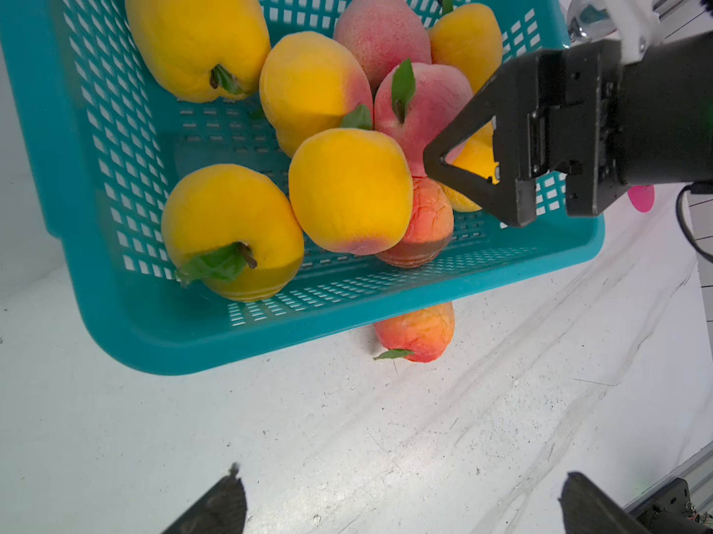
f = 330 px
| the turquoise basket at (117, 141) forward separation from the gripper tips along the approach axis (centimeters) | 11.8 |
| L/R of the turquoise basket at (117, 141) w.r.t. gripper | left |
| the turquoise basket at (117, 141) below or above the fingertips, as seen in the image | above |
